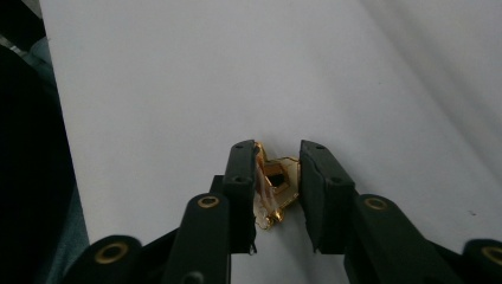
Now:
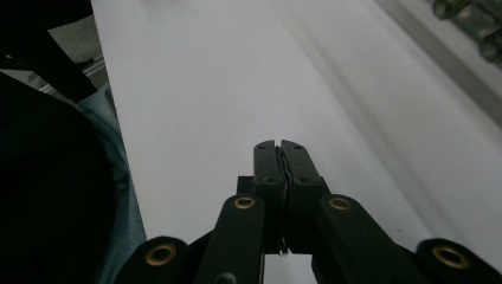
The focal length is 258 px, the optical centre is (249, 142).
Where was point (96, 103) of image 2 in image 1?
[45, 51]
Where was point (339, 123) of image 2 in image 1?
[372, 49]
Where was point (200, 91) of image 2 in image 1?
[164, 10]
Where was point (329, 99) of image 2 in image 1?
[357, 14]
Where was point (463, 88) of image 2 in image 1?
out of view
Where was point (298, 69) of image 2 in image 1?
out of view
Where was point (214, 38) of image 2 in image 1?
out of view
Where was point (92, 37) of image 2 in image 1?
out of view
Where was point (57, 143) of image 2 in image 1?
out of view
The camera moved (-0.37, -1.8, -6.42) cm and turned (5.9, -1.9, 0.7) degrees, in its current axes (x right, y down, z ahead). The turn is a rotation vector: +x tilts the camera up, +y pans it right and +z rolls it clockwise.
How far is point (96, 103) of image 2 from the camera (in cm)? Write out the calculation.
In image 1: (45, 51)
Lens distortion: small
Without the rotation = (45, 51) rotated by (-5.9, 1.9, -0.7) degrees = (63, 84)
Parallax in x = 63 − 96 = -33 px
Pixels from centre = 63 − 249 = -186 px
Depth = (focal length × move right − pixels from centre × move ahead) ÷ parallax = (258 × (-0.37) − (-186) × (-6.42)) ÷ (-33) = (-95.46 − 1194.12) ÷ (-33) = -1289.58 ÷ (-33) = 39.1 cm
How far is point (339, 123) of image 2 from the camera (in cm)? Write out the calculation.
In image 1: (372, 49)
Lens distortion: small
Without the rotation = (372, 49) rotated by (-5.9, 1.9, -0.7) degrees = (378, 75)
Parallax in y = 75 − 123 = -48 px
Pixels from centre = 75 − 142 = -67 px
Depth = (focal length × move down − pixels from centre × move ahead) ÷ parallax = (258 × (-1.8) − (-67) × (-6.42)) ÷ (-48) = (-464.4 − 430.14) ÷ (-48) = -894.54 ÷ (-48) = 18.6 cm
